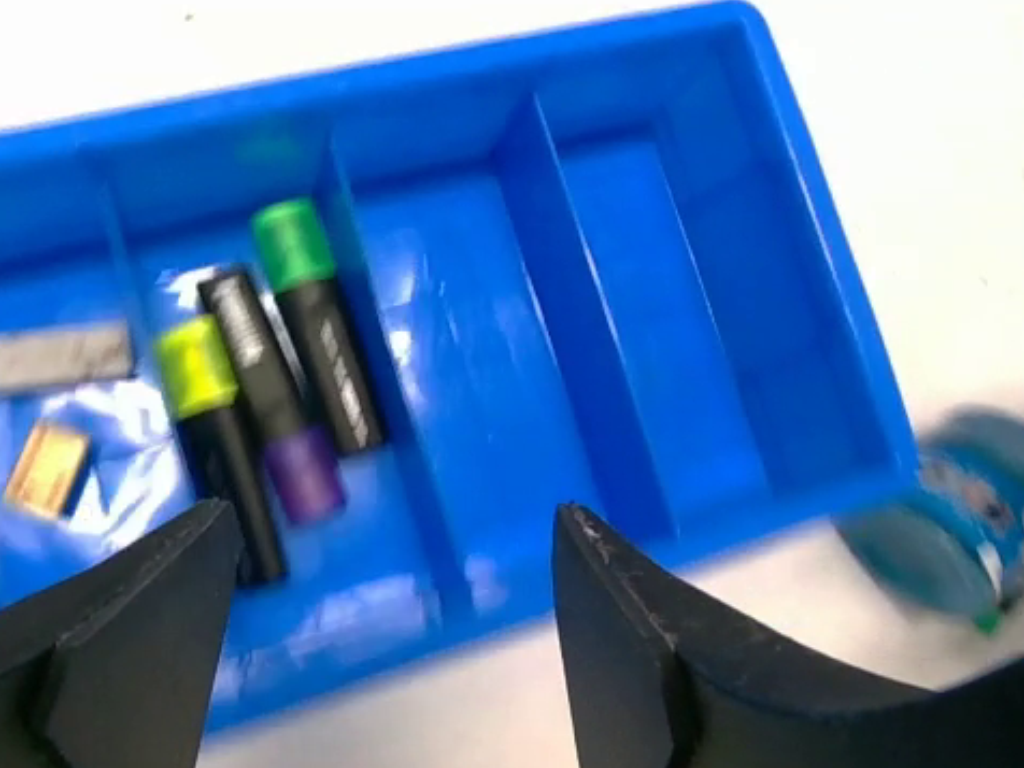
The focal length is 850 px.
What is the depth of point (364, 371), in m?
0.34
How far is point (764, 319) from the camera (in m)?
0.36
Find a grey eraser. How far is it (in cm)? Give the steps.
Pixel: (52, 358)
Endpoints: (51, 327), (57, 385)
Span in pixels = √((57 - 51)² + (385 - 327)²) = 58 px
Actual span ≈ 2.3 cm
Distance from the camera = focal length × actual span / span in pixels = 850 × 2.3 / 58 = 33.7 cm
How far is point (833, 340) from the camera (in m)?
0.33
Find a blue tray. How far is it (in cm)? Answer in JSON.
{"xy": [549, 257], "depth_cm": 35.6}
